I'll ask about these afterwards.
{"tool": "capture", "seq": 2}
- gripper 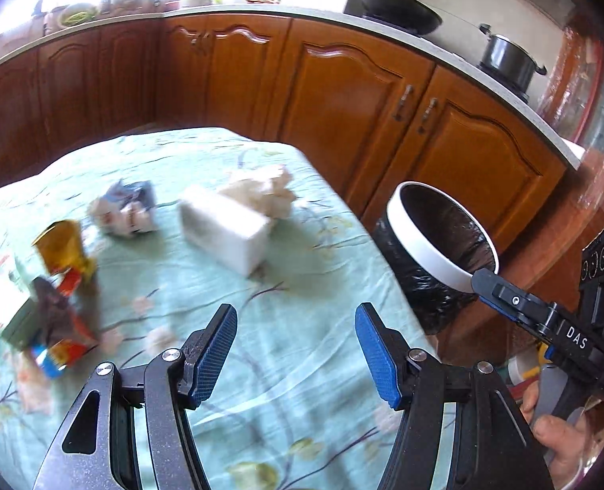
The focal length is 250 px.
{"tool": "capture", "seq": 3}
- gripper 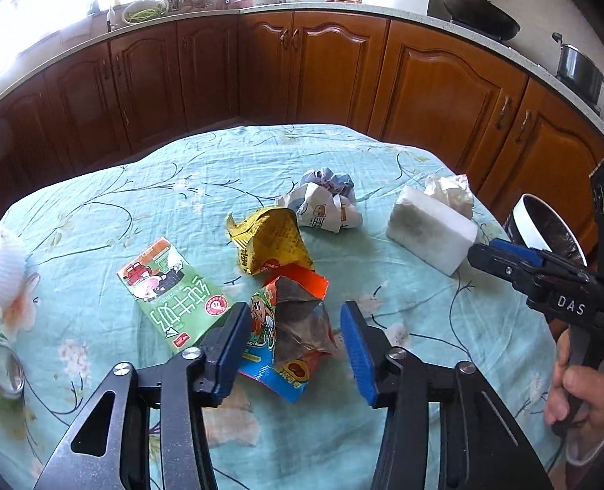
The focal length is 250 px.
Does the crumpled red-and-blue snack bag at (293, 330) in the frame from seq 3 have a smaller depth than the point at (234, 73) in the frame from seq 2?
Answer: yes
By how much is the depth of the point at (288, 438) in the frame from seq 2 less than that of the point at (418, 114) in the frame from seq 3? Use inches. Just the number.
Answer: 20.6
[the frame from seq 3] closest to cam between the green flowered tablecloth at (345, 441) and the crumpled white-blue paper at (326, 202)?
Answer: green flowered tablecloth
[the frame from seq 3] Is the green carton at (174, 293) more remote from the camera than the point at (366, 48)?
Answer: no
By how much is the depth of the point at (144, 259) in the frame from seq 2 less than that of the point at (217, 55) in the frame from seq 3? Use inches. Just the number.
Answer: 31.7
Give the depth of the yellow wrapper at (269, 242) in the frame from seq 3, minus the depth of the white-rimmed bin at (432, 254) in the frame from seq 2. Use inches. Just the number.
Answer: -3.8
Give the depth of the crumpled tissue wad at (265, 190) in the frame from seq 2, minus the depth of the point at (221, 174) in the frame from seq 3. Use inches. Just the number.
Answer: -2.8
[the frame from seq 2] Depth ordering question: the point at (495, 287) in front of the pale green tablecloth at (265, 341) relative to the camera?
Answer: yes
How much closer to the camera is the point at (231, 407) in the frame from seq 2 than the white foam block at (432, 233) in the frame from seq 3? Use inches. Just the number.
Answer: 2.3
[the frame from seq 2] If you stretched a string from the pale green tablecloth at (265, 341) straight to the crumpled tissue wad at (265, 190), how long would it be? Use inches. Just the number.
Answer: 4.6
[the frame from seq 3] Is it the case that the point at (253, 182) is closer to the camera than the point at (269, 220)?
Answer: no
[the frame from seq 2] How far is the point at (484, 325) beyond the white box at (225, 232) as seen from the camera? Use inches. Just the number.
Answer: 16.5
